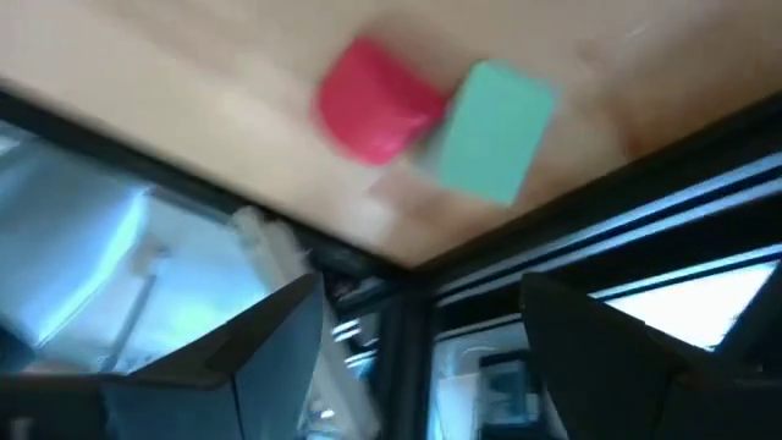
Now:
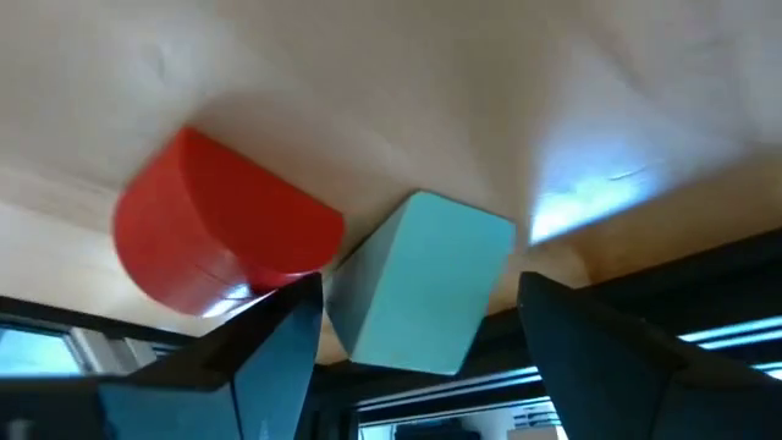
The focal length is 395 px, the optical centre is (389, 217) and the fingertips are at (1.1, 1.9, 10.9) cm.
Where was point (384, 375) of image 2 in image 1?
[450, 266]
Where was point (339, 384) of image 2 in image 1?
[420, 283]
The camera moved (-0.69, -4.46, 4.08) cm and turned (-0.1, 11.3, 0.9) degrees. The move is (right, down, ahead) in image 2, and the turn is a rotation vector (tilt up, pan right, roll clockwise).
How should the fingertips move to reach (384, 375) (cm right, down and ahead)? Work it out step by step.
In image 1: (450, 266)
Lens distortion: small
Corrected for the turn = (450, 266) rotated by (0.1, -11.3, -0.9) degrees = (372, 264)
Disparity in y = 264 - 375 = -111 px
Pixels from centre = 264 - 217 = 47 px
Depth = (focal length × move down - pixels from centre × move ahead) / disparity = (395 × (-4.46) - 47 × 4.08) / (-111) = (-1761.7 - 191.76) / (-111) = -1953.46 / (-111) = 17.6 cm
Right of the camera = (x - centre x) × depth / focal length = (384 - 389) × 17.6 / 395 = -0.2 cm
Down from the camera = (y - centre y) × depth / focal length = (375 - 217) × 17.6 / 395 = 7.0 cm
From the fingertips = (right, down, depth) - fingertips = (-0.2, 7.0, 17.6) - (1.1, 1.9, 10.9) = (-1.3, 5.1, 6.7) cm
Would closing now pinch that exact spot? no
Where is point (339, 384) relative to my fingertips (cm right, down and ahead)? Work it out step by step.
In image 1: (420, 283)
Lens distortion: small
Corrected for the turn = (420, 283) rotated by (0.1, -11.3, -0.9) degrees = (343, 283)
Disparity in y = 283 - 384 = -101 px
Pixels from centre = 283 - 217 = 66 px
Depth = (focal length × move down - pixels from centre × move ahead) / disparity = (395 × (-4.46) - 66 × 4.08) / (-101) = (-1761.7 - 269.28) / (-101) = -2030.98 / (-101) = 20.1 cm
Right of the camera = (x - centre x) × depth / focal length = (339 - 389) × 20.1 / 395 = -2.5 cm
Down from the camera = (y - centre y) × depth / focal length = (384 - 217) × 20.1 / 395 = 8.5 cm
From the fingertips = (right, down, depth) - fingertips = (-2.5, 8.5, 20.1) - (1.1, 1.9, 10.9) = (-3.6, 6.6, 9.2) cm
Would closing now pinch that exact spot? no
